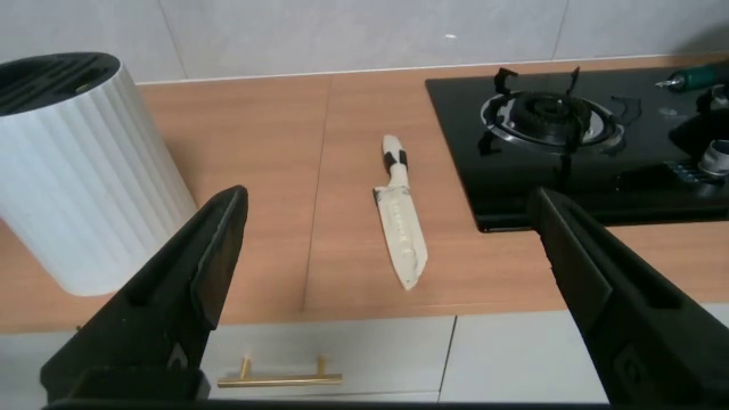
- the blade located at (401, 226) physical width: 0.039 m.
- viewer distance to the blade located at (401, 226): 0.410 m.
